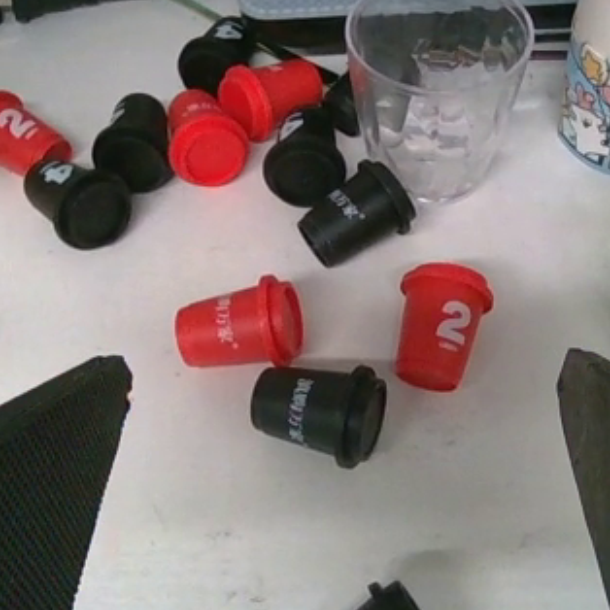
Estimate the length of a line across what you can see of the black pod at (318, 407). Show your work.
True size ≈ 2.8 cm
Opposite edges: (318, 370), (318, 451)
Size in pixels = 451 - 370 = 81 px
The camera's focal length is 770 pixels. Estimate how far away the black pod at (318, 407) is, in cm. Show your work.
Depth = focal length · true size / size in pixels = 770 · 2.8 / 81 = 26.6 cm
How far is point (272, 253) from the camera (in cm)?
33.4
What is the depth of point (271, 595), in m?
0.256
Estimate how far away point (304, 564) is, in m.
0.262
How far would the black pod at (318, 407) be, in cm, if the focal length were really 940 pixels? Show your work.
Depth = focal length · true size / size in pixels = 940 · 2.8 / 81 = 32.5 cm
